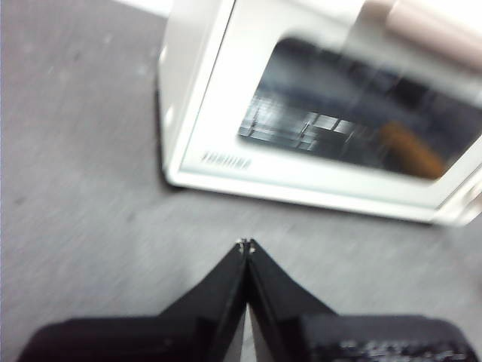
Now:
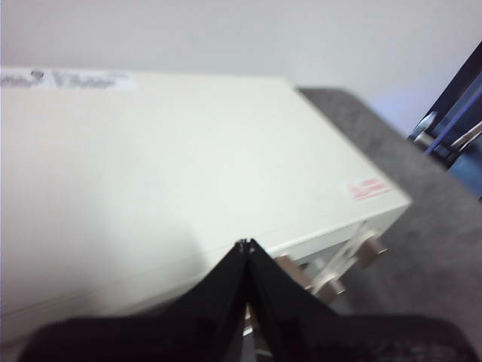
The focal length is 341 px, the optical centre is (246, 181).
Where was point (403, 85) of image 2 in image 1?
out of view
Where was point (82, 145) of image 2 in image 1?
out of view
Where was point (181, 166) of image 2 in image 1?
out of view
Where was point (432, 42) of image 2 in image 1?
out of view
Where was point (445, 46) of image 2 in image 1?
out of view
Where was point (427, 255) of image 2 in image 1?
out of view
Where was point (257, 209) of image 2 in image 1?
out of view
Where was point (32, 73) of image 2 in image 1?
out of view
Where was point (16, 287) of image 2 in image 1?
out of view
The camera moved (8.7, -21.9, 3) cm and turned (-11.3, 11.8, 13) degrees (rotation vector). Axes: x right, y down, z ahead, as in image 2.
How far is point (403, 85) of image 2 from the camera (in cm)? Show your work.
Same point in image 1: out of view, so can't triangulate
Depth by eye ≈ 109.8 cm
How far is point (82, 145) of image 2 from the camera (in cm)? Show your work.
Same point in image 1: out of view, so can't triangulate
Depth by eye ≈ 20.9 cm
